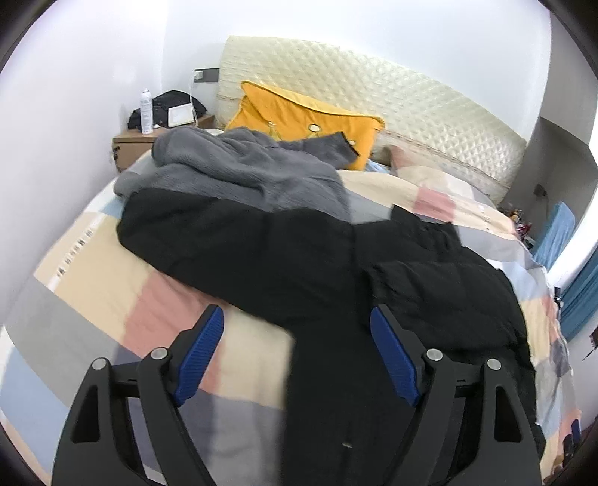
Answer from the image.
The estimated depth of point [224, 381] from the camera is 26 cm.
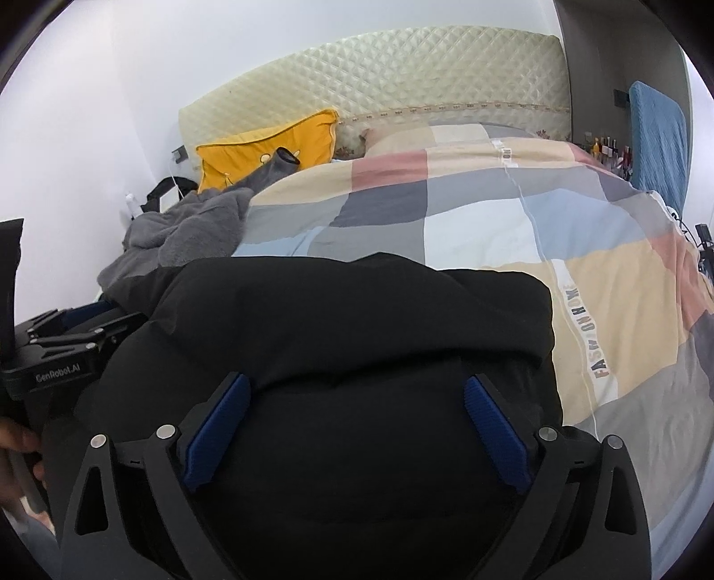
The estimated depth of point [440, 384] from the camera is 11 cm.
